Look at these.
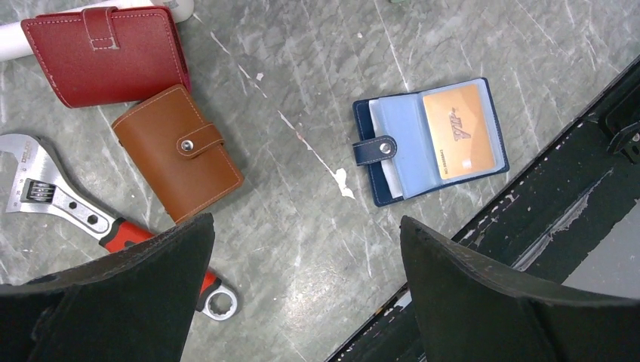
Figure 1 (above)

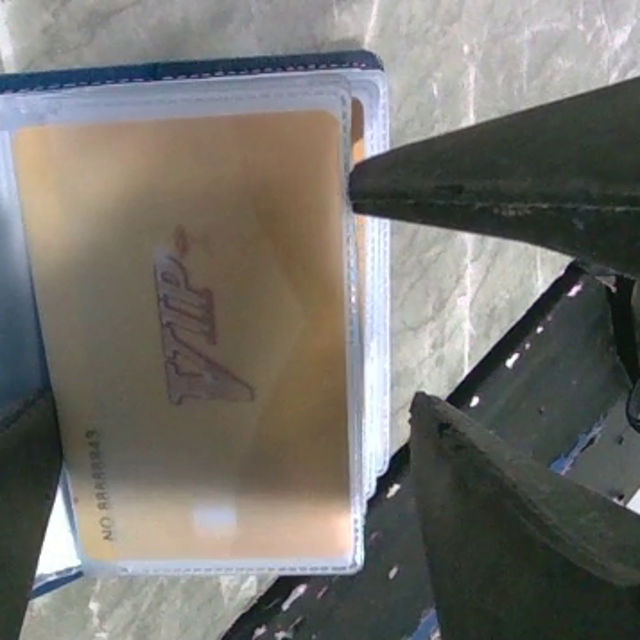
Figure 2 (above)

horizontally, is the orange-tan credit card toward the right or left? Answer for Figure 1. Right.
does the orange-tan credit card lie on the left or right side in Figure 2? Left.
